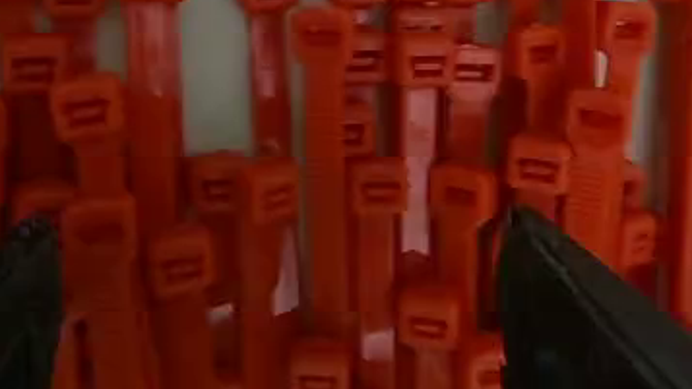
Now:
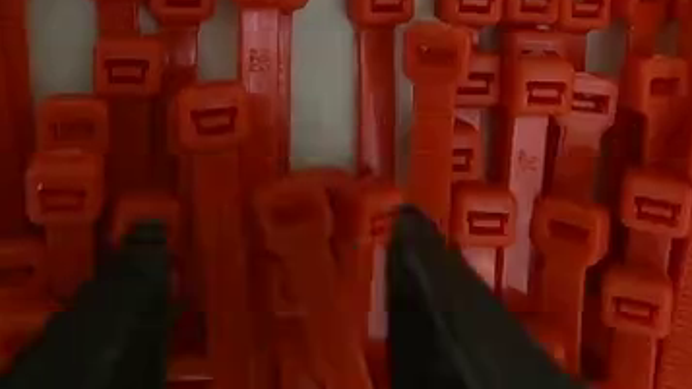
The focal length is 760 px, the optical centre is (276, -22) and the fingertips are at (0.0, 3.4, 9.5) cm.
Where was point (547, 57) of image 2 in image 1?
[431, 32]
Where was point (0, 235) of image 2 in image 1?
out of view
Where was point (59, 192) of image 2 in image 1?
out of view
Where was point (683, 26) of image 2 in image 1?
out of view
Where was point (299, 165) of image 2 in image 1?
[194, 149]
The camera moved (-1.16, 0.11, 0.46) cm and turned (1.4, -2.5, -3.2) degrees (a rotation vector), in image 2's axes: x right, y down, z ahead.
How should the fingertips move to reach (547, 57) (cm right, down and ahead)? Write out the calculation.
Same point in image 1: (431, 32)
Lens distortion: small
Corrected for the turn = (431, 32) rotated by (-1.4, 2.5, 3.2) degrees = (462, 61)
Shift in x = 462 - 547 = -85 px
Pixels from centre = 462 - 276 = 186 px
Depth = (focal length * move right - pixels from centre * move ahead) / shift = (760 * (-1.16) - 186 * 0.46) / (-85) = (-881.6 - 85.56) / (-85) = -967.16 / (-85) = 11.4 cm
Right of the camera = (x - centre x) * depth / focal length = (547 - 276) * 11.4 / 760 = 4.1 cm
Down from the camera = (y - centre y) * depth / focal length = (57 - (-22)) * 11.4 / 760 = 1.2 cm
Offset = (right, down, depth) - fingertips = (4.1, 1.2, 11.4) - (0.0, 3.4, 9.5) = (4.1, -2.2, 1.9) cm
Is that point where the fingertips would close? no
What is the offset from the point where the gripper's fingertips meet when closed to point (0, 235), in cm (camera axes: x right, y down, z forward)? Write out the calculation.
Same point in image 1: out of view, so can't triangulate
Estimated depth: about 10.0 cm
Right of the camera = (x - centre x) * depth / focal length = (0 - 276) * 10.0 / 760 = -3.6 cm
Down from the camera = (y - centre y) * depth / focal length = (235 - (-22)) * 10.0 / 760 = 3.4 cm
Offset = (right, down, depth) - fingertips = (-3.6, 3.4, 10.0) - (0.0, 3.4, 9.5) = (-3.6, 0.0, 0.5) cm
Is that point where the fingertips would close? maybe
